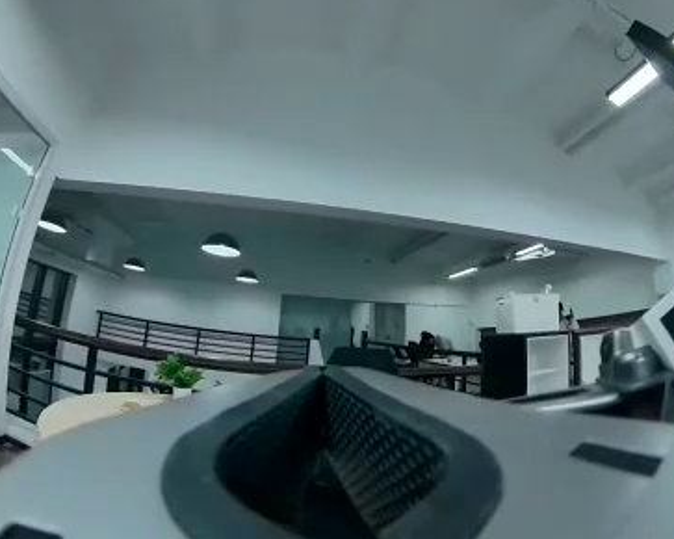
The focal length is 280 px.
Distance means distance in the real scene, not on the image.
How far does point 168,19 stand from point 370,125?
2279 mm

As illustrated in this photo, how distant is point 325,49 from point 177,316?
709.1 centimetres

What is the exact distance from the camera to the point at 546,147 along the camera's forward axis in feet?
9.517

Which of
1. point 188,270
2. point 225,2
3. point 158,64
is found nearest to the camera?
point 225,2

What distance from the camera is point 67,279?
5.625 metres

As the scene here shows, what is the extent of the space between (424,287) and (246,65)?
23.081ft

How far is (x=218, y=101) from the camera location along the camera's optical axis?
7.019ft

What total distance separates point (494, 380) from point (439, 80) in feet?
9.451

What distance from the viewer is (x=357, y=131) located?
235.2 cm

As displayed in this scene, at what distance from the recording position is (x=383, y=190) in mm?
2260

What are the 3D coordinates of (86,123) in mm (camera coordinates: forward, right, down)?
(1803, -2322, -1287)

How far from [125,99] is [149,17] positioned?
0.872m

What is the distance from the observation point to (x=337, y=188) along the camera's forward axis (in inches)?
85.71

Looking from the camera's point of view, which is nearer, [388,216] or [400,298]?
[388,216]

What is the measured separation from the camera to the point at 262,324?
7.335 meters

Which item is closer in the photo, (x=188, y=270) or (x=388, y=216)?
(x=388, y=216)

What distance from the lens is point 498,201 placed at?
2.526 metres

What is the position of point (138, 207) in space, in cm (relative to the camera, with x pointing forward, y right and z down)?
(537.9, -450.4, -131.3)

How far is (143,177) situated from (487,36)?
3398 mm

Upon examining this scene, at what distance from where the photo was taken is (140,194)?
1.938 metres

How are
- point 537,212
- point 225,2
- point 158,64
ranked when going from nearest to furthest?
point 225,2 < point 158,64 < point 537,212

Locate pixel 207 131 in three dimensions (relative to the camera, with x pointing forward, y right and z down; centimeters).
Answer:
(206.3, -111.2, -117.0)
